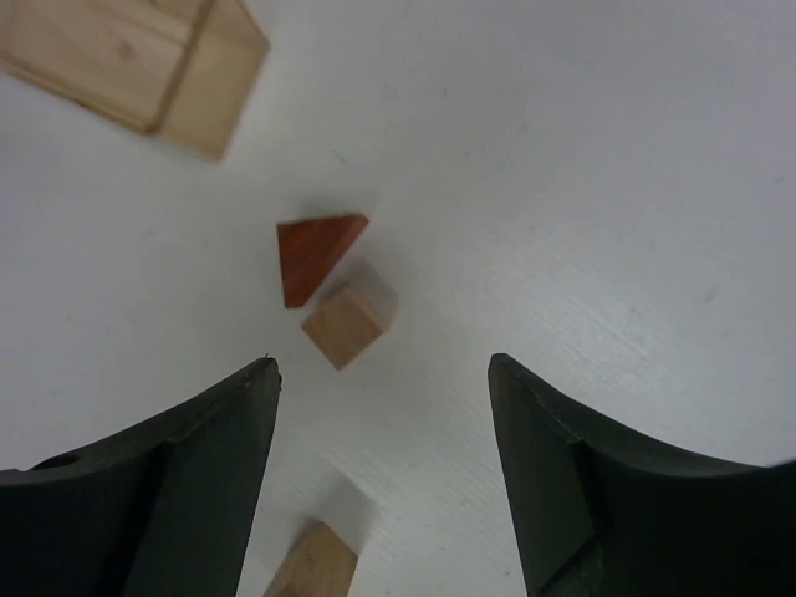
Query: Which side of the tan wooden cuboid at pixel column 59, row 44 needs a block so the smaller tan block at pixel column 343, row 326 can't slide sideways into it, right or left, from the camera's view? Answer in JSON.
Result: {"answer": "right"}
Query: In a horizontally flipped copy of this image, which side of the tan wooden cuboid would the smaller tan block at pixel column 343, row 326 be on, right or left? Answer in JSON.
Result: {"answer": "left"}
